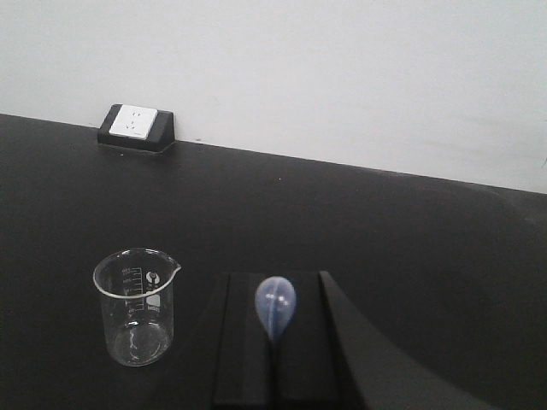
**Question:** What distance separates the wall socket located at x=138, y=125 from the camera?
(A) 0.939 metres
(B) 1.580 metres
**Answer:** (A)

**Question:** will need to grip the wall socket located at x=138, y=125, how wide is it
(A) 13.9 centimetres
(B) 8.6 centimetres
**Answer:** (B)

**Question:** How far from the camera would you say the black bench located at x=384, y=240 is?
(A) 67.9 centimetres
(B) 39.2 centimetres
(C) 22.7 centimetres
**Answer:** (A)

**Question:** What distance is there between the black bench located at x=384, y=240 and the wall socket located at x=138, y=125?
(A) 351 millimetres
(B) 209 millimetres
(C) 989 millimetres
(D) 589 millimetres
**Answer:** (D)

